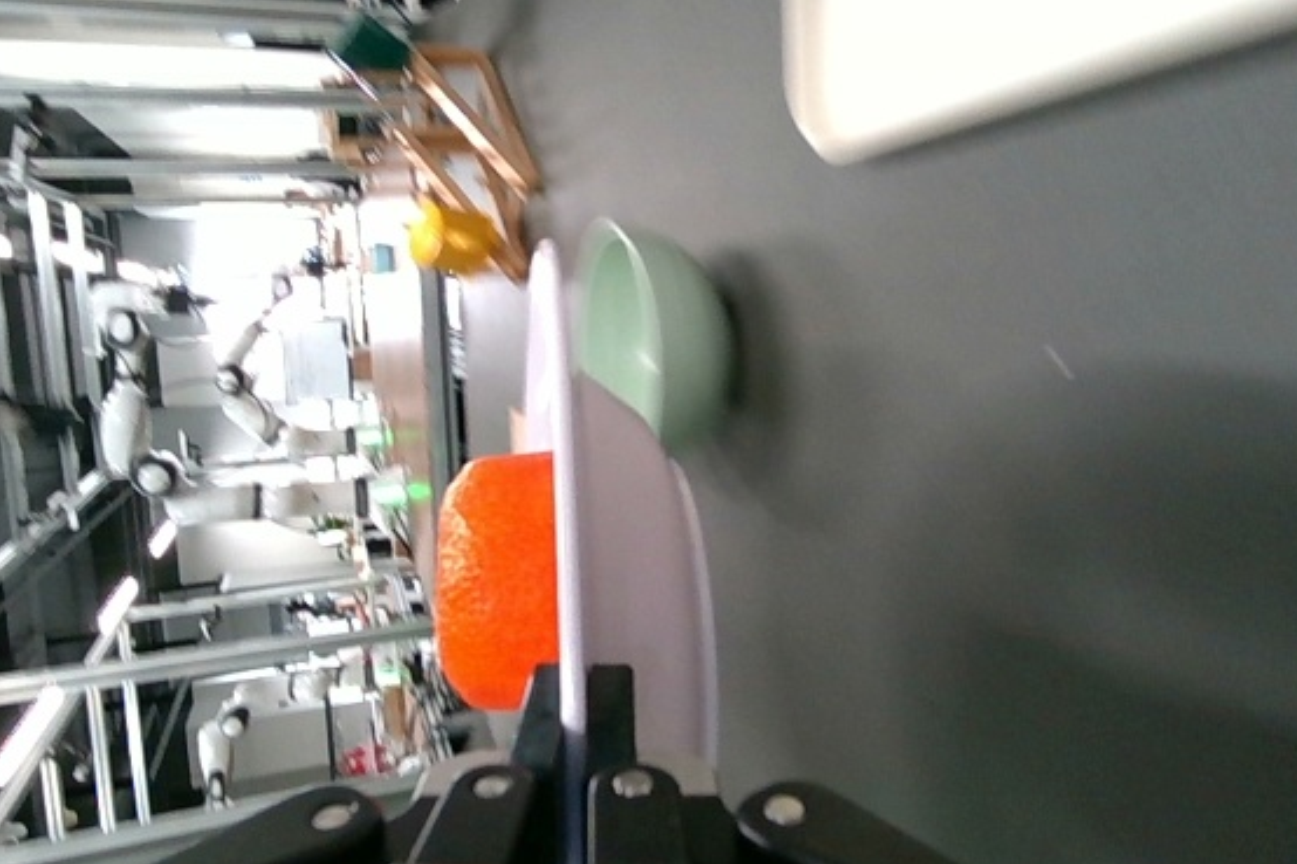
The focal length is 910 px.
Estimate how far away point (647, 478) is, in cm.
19.1
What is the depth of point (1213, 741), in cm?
22.2
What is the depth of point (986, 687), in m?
0.301
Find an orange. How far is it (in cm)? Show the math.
Position in the image: (495, 537)
Endpoints: (491, 458), (499, 708)
Size in the image = √((499 − 491)² + (708 − 458)²) = 250 px
Actual size ≈ 6.2 cm
Depth = focal length × actual size / size in the image = 910 × 6.2 / 250 = 22.6 cm
